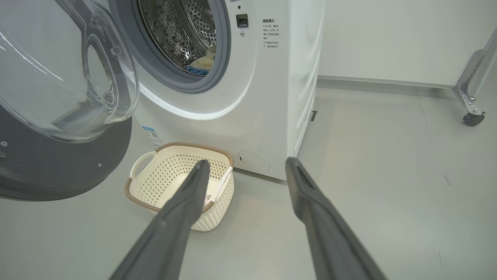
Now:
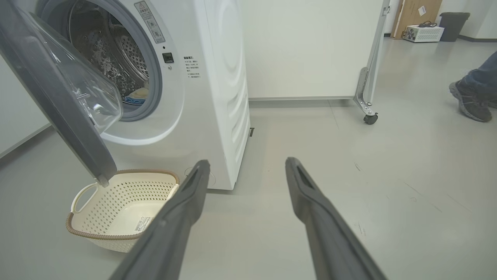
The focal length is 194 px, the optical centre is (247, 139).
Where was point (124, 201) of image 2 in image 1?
[176, 172]
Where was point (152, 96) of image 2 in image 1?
[217, 67]
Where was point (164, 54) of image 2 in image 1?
[238, 16]
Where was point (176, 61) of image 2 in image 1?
[252, 25]
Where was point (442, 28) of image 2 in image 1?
out of view
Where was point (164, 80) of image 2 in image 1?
[232, 49]
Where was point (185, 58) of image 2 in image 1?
[264, 21]
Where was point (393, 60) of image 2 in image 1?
out of view
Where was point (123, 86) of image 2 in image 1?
[185, 53]
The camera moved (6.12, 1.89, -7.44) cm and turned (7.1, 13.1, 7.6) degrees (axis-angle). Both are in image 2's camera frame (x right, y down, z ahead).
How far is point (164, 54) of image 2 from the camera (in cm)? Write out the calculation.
In image 1: (238, 16)
Lens distortion: small
With the camera's turn undone = (238, 16) rotated by (-7.1, -13.1, -7.6) degrees = (180, 48)
Disparity in x = 180 - 164 = 16 px
Pixels from centre = 180 - 247 = -67 px
Depth = (focal length × move right - pixels from centre × move ahead) / disparity = (194 × 6.12 - (-67) × (-7.44)) / 16 = (1187.28 - 498.48) / 16 = 688.8 / 16 = 43.0 cm
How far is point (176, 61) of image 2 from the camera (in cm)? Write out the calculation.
In image 1: (252, 25)
Lens distortion: small
With the camera's turn undone = (252, 25) rotated by (-7.1, -13.1, -7.6) degrees = (195, 56)
Disparity in x = 195 - 176 = 19 px
Pixels from centre = 195 - 247 = -52 px
Depth = (focal length × move right - pixels from centre × move ahead) / disparity = (194 × 6.12 - (-52) × (-7.44)) / 19 = (1187.28 - 386.88) / 19 = 800.4 / 19 = 42.1 cm
